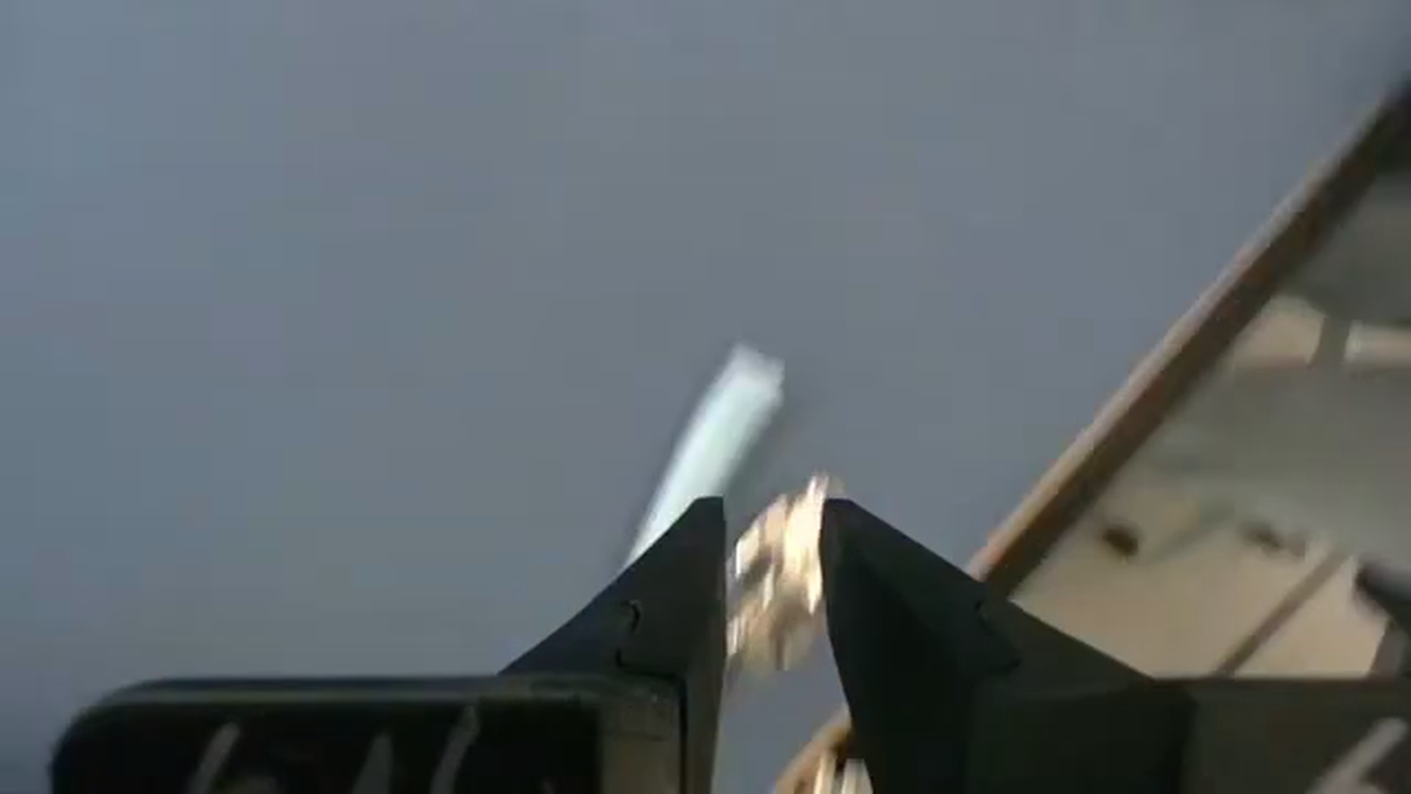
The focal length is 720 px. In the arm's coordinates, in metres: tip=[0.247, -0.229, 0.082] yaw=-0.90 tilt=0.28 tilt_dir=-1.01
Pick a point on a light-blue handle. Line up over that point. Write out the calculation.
Light-blue handle: at (711, 442)
Going straight down, the gripper lands at: (659, 357)
Gap right in the picture ≈ 0.014 m
Gap up in the picture ≈ -0.025 m
Picture right, in the arm's axes = (cos(yaw), sin(yaw)) = (cos(-0.90), sin(-0.90)) = (0.622, -0.783)
Picture up, in the arm's axes = (-sin(yaw), cos(yaw)) = (0.783, 0.622)
Move = gap right × picture right + gap up × picture up = 0.014 × (0.622, -0.783) + (-0.025) × (0.783, 0.622) = (-0.011, -0.027) m
Goal = tip + move = (0.247, -0.229) + (-0.011, -0.027) = (0.236, -0.256) m
Distance to move = √((-0.011)² + (-0.027)²) = 0.029 m
Lined up before moving (within 0.02 m)? 0.029 ≥ 0.02, so no
